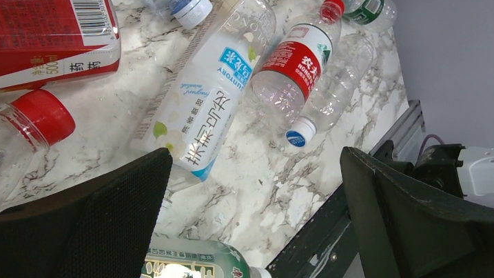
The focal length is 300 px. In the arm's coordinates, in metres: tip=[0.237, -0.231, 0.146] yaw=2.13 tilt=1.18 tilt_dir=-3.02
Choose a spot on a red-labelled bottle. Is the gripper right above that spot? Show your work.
Red-labelled bottle: at (293, 64)
Where the gripper would land: (138, 153)
Error right in the image: about 0.134 m
Error up in the image: about 0.091 m
Image right, in the arm's axes = (cos(yaw), sin(yaw)) = (cos(2.13), sin(2.13)) = (-0.531, 0.848)
Image up, in the arm's axes = (-sin(yaw), cos(yaw)) = (-0.848, -0.531)
Move = error right * image right + error up * image up = 0.134 * (-0.531, 0.848) + 0.091 * (-0.848, -0.531) = (-0.148, 0.065) m
Goal = tip + move = (0.237, -0.231) + (-0.148, 0.065) = (0.089, -0.166) m
Length of the move = sqrt((-0.148)^2 + 0.065^2) = 0.162 m
Lined up (within 0.02 m)? 0.162 >= 0.02, so no
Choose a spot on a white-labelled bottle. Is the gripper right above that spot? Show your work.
White-labelled bottle: at (208, 102)
Where the gripper would land: (138, 153)
Error right in the image: about 0.026 m
Error up in the image: about 0.038 m
Image right, in the arm's axes = (cos(yaw), sin(yaw)) = (cos(2.13), sin(2.13)) = (-0.531, 0.848)
Image up, in the arm's axes = (-sin(yaw), cos(yaw)) = (-0.848, -0.531)
Move = error right * image right + error up * image up = 0.026 * (-0.531, 0.848) + 0.038 * (-0.848, -0.531) = (-0.046, 0.002) m
Goal = tip + move = (0.237, -0.231) + (-0.046, 0.002) = (0.191, -0.229) m
Length of the move = sqrt((-0.046)^2 + 0.002^2) = 0.046 m
Lined up (within 0.02 m)? 0.046 >= 0.02, so no
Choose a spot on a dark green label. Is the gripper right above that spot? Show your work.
Dark green label: at (371, 7)
Where the gripper would land: (138, 153)
Error right in the image: about 0.333 m
Error up in the image: about 0.228 m
Image right, in the arm's axes = (cos(yaw), sin(yaw)) = (cos(2.13), sin(2.13)) = (-0.531, 0.848)
Image up, in the arm's axes = (-sin(yaw), cos(yaw)) = (-0.848, -0.531)
Move = error right * image right + error up * image up = 0.333 * (-0.531, 0.848) + 0.228 * (-0.848, -0.531) = (-0.370, 0.161) m
Goal = tip + move = (0.237, -0.231) + (-0.370, 0.161) = (-0.133, -0.070) m
Length of the move = sqrt((-0.370)^2 + 0.161^2) = 0.404 m
Lined up (within 0.02 m)? 0.404 >= 0.02, so no
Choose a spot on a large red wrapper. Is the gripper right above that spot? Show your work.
Large red wrapper: at (36, 27)
Where the gripper would land: (138, 153)
Error right in the image: about -0.083 m
Error up in the image: about 0.062 m
Image right, in the arm's axes = (cos(yaw), sin(yaw)) = (cos(2.13), sin(2.13)) = (-0.531, 0.848)
Image up, in the arm's axes = (-sin(yaw), cos(yaw)) = (-0.848, -0.531)
Move = error right * image right + error up * image up = -0.083 * (-0.531, 0.848) + 0.062 * (-0.848, -0.531) = (-0.009, -0.103) m
Goal = tip + move = (0.237, -0.231) + (-0.009, -0.103) = (0.228, -0.334) m
Length of the move = sqrt((-0.009)^2 + (-0.103)^2) = 0.103 m
Lined up (within 0.02 m)? 0.103 >= 0.02, so no
